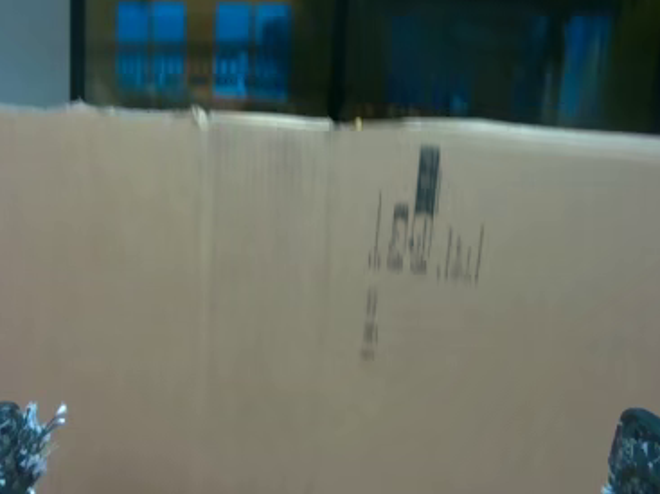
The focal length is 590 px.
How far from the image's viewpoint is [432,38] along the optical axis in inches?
81.83

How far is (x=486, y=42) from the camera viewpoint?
6.688ft

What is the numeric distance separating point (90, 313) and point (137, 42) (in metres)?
1.95

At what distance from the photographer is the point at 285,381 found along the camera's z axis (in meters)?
0.65

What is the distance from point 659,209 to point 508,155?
0.14 m

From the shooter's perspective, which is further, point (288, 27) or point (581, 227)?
point (288, 27)

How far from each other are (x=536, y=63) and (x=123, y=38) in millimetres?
1629

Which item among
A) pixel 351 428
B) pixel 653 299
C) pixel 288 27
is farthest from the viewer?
pixel 288 27

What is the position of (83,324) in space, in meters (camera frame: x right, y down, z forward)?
(-0.298, 0.093, 0.709)

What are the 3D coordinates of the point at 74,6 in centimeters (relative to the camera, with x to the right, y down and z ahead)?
(-105.1, -99.2, 234.6)

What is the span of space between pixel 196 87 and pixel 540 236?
2033 mm

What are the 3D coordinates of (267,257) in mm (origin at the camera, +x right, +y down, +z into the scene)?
(-68, 11, 631)

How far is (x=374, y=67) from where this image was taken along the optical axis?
2148 mm

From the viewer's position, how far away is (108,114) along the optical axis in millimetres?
654

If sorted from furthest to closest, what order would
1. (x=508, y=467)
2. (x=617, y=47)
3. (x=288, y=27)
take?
(x=288, y=27) > (x=617, y=47) > (x=508, y=467)

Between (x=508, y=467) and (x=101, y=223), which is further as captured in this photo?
(x=101, y=223)

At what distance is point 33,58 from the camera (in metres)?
2.33

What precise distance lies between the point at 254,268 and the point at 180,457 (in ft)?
0.84

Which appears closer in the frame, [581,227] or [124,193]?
[581,227]

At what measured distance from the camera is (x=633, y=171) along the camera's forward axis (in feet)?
1.71

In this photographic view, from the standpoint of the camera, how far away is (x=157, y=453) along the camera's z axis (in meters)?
0.71

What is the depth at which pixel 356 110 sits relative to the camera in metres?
2.20

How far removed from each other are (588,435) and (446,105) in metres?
1.71
